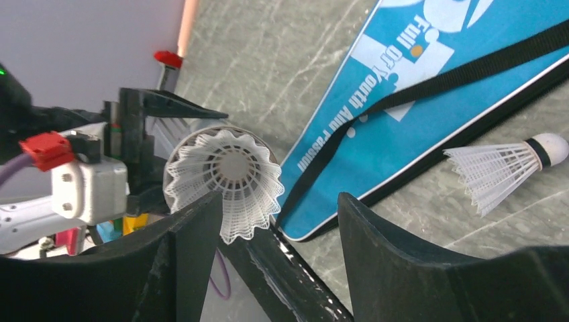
What's the distance from my viewpoint to the strap at (x=550, y=40), in inches?
8.9

how far is the white shuttlecock at (x=492, y=167) in front of gripper along the direction its pointing
Give it in inches.
2.4

Left or right of the gripper: the white shuttlecock at (x=492, y=167)?
right

How far forward, along the gripper's axis, is the bag at (x=423, y=36) from the tips of the jaws, in inches?
7.9

left or right for the bag at (x=423, y=36)
right

